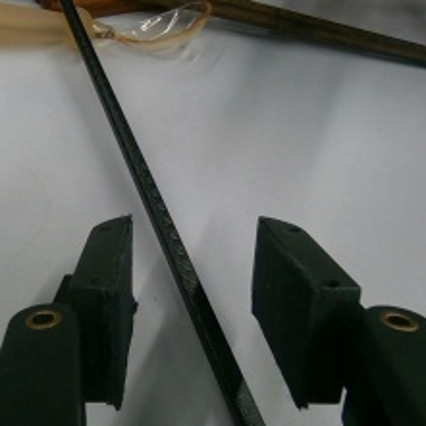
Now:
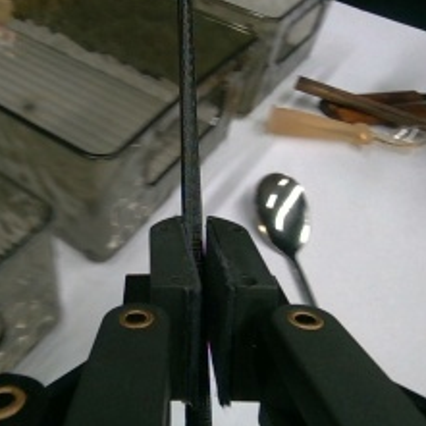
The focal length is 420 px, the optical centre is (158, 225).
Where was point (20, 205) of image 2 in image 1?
out of view
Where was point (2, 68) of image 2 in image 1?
out of view
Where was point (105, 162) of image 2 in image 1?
out of view
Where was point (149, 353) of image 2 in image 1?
on the gripper
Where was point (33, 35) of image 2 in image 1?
out of view
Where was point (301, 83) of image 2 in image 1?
out of view
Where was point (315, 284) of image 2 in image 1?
out of view
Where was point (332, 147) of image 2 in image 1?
[26, 58]
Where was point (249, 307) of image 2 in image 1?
on the gripper
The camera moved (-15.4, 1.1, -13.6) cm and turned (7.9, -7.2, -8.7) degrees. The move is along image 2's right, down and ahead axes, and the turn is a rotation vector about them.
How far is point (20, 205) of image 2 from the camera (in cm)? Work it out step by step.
Same point in image 1: out of view, so can't triangulate
Depth ≈ 16.4 cm
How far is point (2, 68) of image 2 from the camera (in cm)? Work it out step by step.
Same point in image 1: out of view, so can't triangulate
Depth ≈ 33.6 cm
